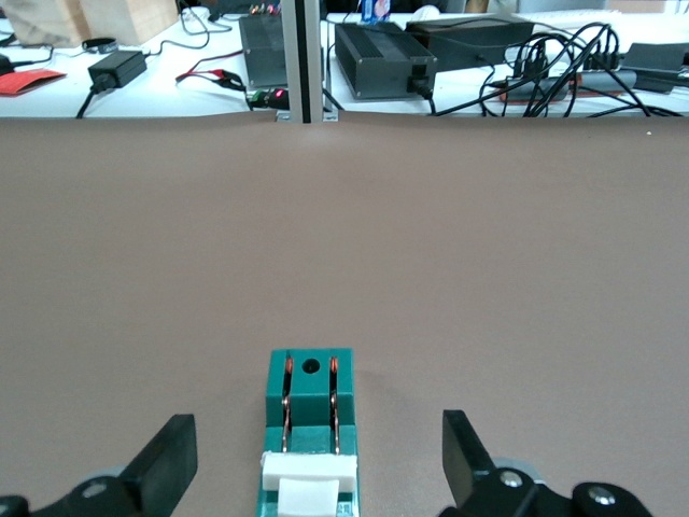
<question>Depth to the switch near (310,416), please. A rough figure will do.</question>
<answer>Roughly 19 cm.</answer>
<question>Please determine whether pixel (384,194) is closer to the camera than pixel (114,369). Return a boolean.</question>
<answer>False</answer>
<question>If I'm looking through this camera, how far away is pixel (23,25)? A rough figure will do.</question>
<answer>That's 78 cm.</answer>
